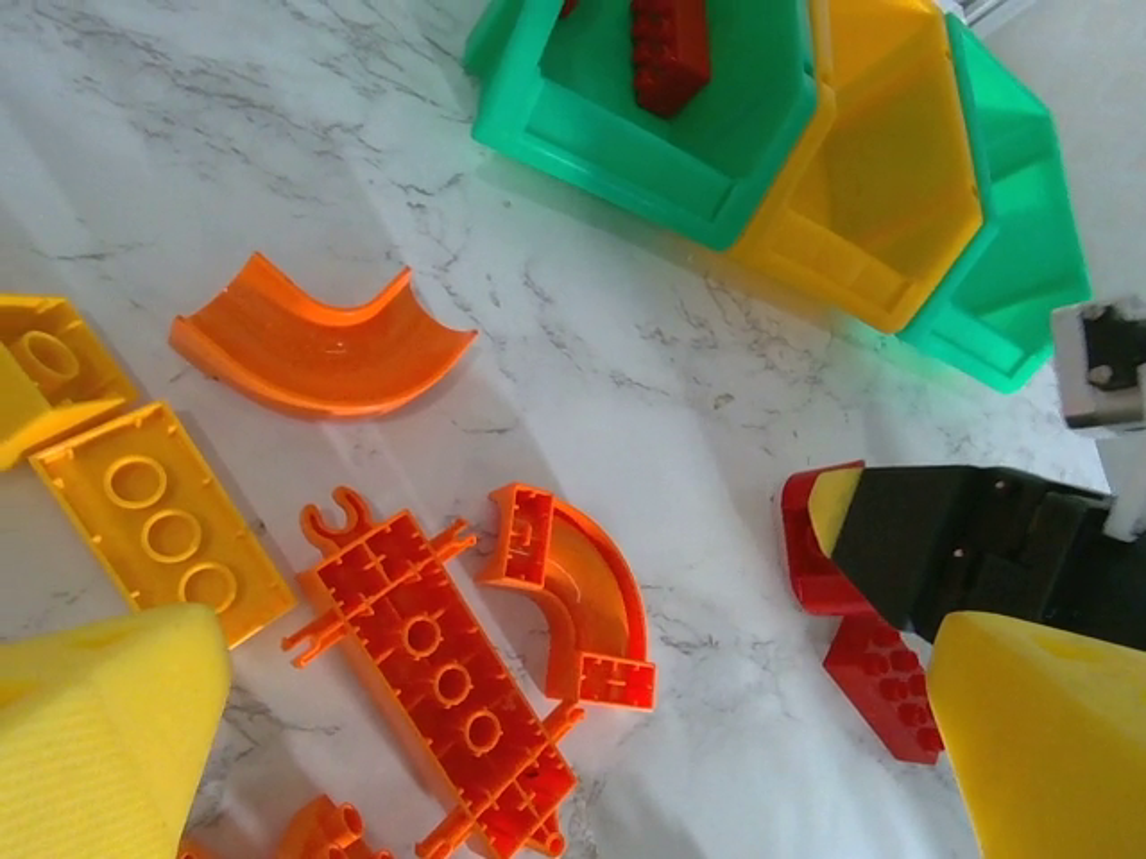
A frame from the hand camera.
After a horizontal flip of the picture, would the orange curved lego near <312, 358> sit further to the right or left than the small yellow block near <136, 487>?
left
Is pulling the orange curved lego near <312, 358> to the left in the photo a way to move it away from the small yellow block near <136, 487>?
no
